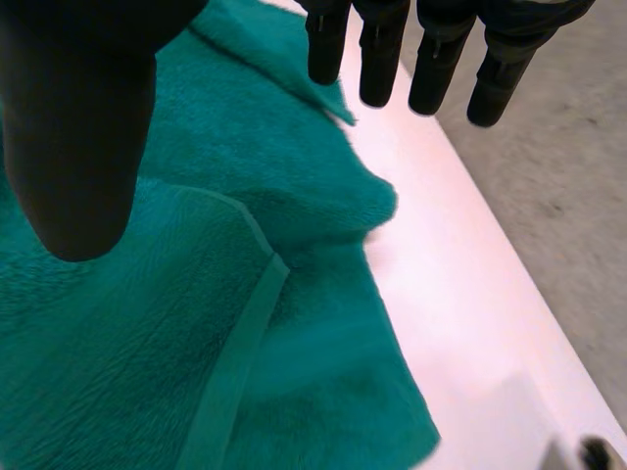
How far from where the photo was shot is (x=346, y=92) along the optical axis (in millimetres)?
469

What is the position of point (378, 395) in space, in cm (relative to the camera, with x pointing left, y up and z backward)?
(-4.5, -10.8, -25.5)

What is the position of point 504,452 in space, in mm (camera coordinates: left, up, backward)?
(-161, -183, -316)

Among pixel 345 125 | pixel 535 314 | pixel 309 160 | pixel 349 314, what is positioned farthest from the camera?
pixel 535 314

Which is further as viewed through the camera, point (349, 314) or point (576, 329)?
point (576, 329)

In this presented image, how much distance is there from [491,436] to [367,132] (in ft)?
1.069

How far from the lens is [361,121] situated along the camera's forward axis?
456mm

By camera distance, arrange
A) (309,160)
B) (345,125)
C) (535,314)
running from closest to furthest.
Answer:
(309,160), (345,125), (535,314)

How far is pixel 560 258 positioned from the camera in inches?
21.17

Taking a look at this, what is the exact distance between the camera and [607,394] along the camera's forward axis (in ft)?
1.682

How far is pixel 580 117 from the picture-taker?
50.7cm

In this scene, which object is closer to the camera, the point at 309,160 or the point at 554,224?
the point at 309,160

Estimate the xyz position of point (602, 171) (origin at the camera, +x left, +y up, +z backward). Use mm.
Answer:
(-379, 78, -496)

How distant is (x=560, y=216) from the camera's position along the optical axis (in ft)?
1.749

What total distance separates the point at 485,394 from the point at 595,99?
0.411m

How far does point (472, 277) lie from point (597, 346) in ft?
0.792

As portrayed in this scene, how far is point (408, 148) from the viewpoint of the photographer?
1.657 feet

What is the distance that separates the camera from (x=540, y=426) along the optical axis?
0.373 meters

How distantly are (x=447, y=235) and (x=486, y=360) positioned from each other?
0.145 metres

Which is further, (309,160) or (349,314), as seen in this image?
(309,160)

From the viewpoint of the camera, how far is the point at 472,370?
0.347 meters

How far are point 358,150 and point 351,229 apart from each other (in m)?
0.125

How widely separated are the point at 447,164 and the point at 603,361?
341mm
